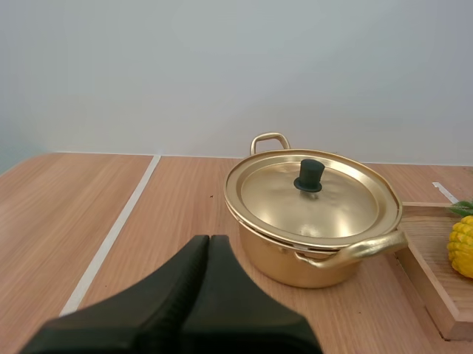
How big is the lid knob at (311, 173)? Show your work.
Real size: about 3.2 cm
Edge pixels: (305, 191), (316, 160)
Size in the image = sqrt((316 - 305)^2 + (191 - 160)^2) = 33 px
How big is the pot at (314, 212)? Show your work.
Real size: about 15.8 cm
Edge pixels: (224, 187), (396, 250)
Size in the image = sqrt((396 - 224)^2 + (250 - 187)^2) = 183 px
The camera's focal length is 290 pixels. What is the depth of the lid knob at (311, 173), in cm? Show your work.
Distance = focal length * real size / size in the image = 290 * 3.2 / 33 = 28.1 cm
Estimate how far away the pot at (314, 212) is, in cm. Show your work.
Distance = focal length * real size / size in the image = 290 * 15.8 / 183 = 25.0 cm
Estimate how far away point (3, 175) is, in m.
0.43
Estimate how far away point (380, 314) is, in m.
0.25
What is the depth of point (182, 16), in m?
0.38
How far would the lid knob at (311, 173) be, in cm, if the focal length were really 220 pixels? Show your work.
Distance = focal length * real size / size in the image = 220 * 3.2 / 33 = 21.3 cm
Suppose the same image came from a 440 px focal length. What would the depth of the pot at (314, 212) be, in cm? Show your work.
Distance = focal length * real size / size in the image = 440 * 15.8 / 183 = 38.0 cm
